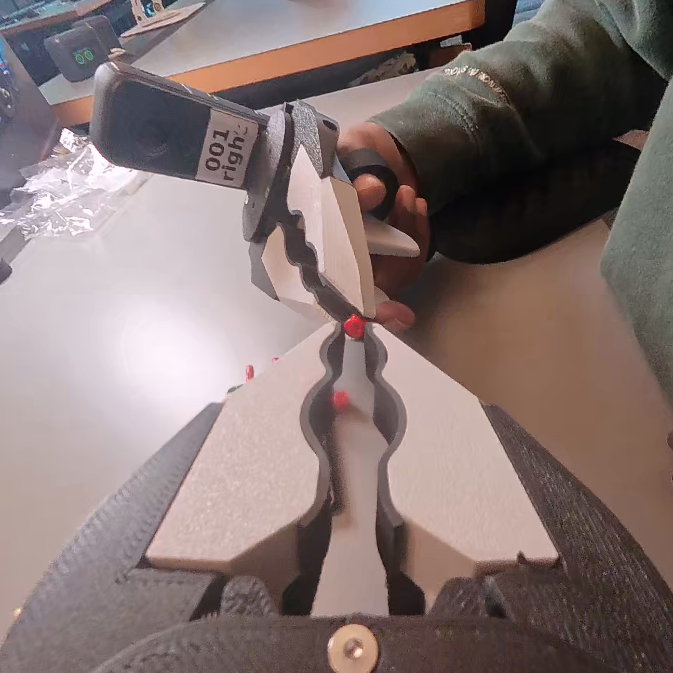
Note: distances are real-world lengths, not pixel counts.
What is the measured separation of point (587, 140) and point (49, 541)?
44.9 cm

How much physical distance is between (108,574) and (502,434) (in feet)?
0.243

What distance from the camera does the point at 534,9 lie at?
272.6 cm

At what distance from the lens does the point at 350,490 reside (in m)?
0.203

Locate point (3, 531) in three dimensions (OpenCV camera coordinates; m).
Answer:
(-0.184, 0.110, 0.235)

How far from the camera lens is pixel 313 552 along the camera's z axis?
0.072 meters

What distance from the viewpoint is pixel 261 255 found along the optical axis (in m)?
0.237

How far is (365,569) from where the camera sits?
0.175 meters

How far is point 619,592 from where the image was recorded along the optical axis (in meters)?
0.055

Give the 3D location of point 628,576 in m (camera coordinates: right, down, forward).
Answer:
(0.044, 0.036, 0.057)

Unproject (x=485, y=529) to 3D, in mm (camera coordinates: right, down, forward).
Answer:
(25, 32, 65)

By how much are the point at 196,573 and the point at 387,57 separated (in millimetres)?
725

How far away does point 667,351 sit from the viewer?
0.192 metres

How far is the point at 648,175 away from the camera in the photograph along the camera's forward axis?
0.209m

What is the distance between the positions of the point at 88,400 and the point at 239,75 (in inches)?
20.84

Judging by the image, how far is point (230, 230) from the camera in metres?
0.418
